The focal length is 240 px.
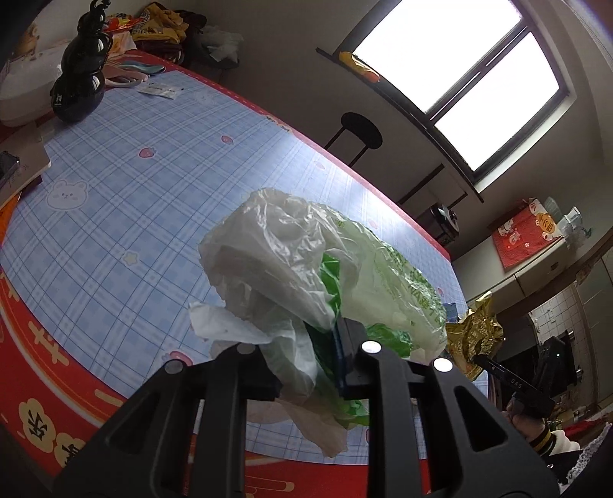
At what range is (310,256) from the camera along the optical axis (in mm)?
101

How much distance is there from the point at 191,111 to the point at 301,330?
482 millimetres

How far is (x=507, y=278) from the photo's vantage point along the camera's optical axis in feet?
4.067

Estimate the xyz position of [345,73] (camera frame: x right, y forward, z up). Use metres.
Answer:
(0.194, 0.978, 0.897)

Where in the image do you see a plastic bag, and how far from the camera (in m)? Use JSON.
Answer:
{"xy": [306, 276], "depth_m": 0.095}

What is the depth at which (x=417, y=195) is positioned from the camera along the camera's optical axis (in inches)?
59.61

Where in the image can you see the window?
(456,76)

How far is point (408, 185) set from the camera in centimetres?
148.1

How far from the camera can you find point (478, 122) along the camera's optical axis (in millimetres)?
1154

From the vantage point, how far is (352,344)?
8.1 cm

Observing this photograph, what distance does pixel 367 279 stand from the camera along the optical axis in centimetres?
11.8

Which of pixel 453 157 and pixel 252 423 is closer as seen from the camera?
pixel 252 423

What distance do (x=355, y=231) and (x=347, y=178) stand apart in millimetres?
477

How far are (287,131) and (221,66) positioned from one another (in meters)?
0.654

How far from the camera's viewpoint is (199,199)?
0.949 feet

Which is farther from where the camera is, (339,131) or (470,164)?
(470,164)

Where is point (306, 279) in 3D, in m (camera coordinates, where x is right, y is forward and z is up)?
(-0.001, 0.094, -0.013)

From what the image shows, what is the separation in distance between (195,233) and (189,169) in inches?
4.45

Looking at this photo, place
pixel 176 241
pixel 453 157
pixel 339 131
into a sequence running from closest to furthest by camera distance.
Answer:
1. pixel 176 241
2. pixel 339 131
3. pixel 453 157
